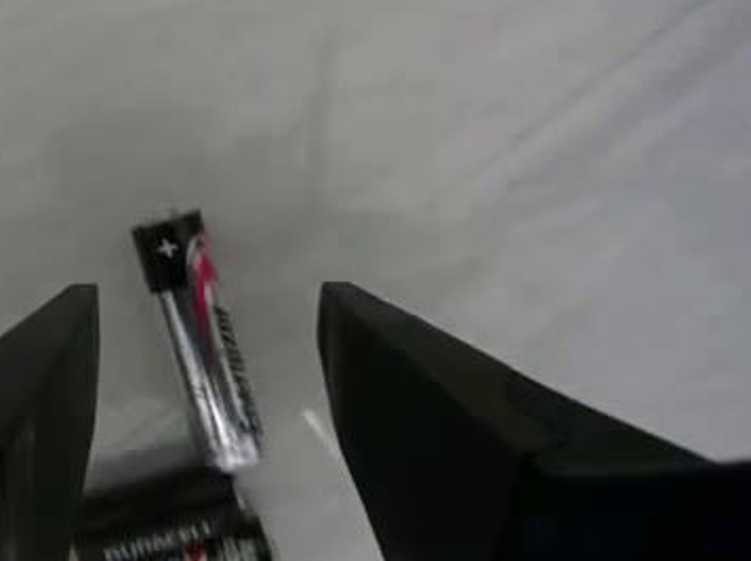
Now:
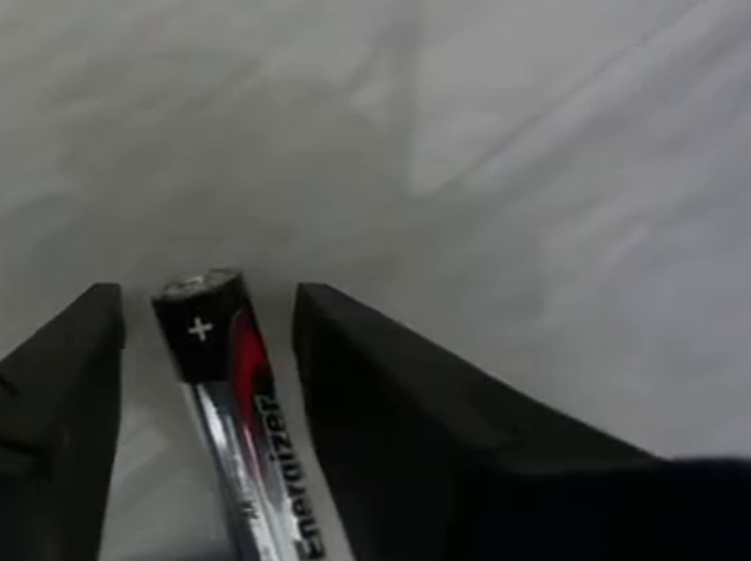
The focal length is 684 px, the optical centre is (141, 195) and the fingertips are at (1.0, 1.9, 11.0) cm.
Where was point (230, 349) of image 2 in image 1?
[188, 266]
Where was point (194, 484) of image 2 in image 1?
[160, 403]
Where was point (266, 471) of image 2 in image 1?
[216, 363]
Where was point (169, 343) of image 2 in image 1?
[144, 267]
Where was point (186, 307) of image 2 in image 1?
[155, 232]
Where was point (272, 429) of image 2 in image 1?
[221, 329]
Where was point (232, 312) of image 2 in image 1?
[190, 236]
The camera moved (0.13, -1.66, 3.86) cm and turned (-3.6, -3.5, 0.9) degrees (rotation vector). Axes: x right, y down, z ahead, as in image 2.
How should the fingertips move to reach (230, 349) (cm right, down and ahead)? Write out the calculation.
Match in image 1: (188, 266)
Lens distortion: small
Corrected for the turn = (188, 266) rotated by (3.6, 3.5, -0.9) degrees = (231, 222)
Shift in y = 222 - 349 = -127 px
Pixels from centre = 222 - 195 = 27 px
Depth = (focal length * move down - pixels from centre * move ahead) / shift = (684 * (-1.66) - 27 * 3.86) / (-127) = (-1135.44 - 104.22) / (-127) = -1239.66 / (-127) = 9.8 cm
Right of the camera = (x - centre x) * depth / focal length = (230 - 141) * 9.8 / 684 = 1.3 cm
Down from the camera = (y - centre y) * depth / focal length = (349 - 195) * 9.8 / 684 = 2.2 cm
Offset = (right, down, depth) - fingertips = (1.3, 2.2, 9.8) - (1.0, 1.9, 11.0) = (0.3, 0.3, -1.2) cm
Between the fingers? yes
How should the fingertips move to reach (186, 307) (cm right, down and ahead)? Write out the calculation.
Match in image 1: (155, 232)
Lens distortion: small
Corrected for the turn = (155, 232) rotated by (3.6, 3.5, -0.9) degrees = (197, 188)
Shift in y = 188 - 307 = -119 px
Pixels from centre = 188 - 195 = -7 px
Depth = (focal length * move down - pixels from centre * move ahead) / shift = (684 * (-1.66) - (-7) * 3.86) / (-119) = (-1135.44 - (-27.02)) / (-119) = -1108.42 / (-119) = 9.3 cm
Right of the camera = (x - centre x) * depth / focal length = (186 - 141) * 9.3 / 684 = 0.6 cm
Down from the camera = (y - centre y) * depth / focal length = (307 - 195) * 9.3 / 684 = 1.5 cm
Offset = (right, down, depth) - fingertips = (0.6, 1.5, 9.3) - (1.0, 1.9, 11.0) = (-0.4, -0.4, -1.7) cm
Between the fingers? yes
